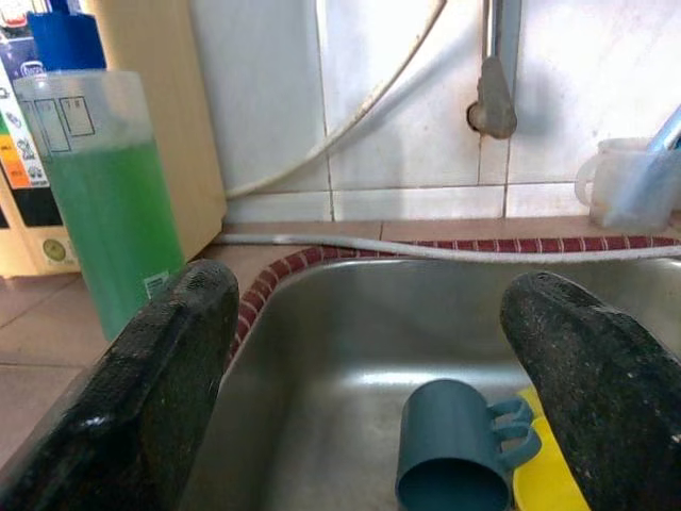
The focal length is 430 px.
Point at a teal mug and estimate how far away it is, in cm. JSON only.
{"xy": [458, 450], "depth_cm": 29.9}
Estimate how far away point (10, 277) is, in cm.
41.0
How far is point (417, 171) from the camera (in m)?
0.465
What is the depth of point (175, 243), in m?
0.275
